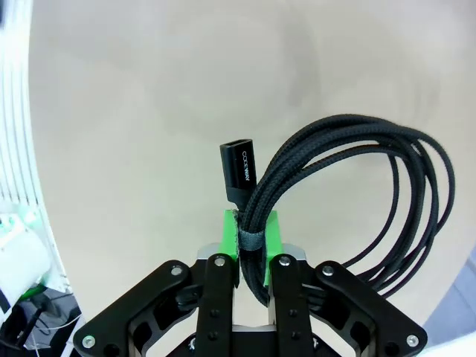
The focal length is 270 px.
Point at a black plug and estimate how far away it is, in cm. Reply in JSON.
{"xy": [236, 152], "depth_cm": 12.9}
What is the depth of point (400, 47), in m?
0.19
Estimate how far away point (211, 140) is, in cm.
23.2
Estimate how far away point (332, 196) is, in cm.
25.3
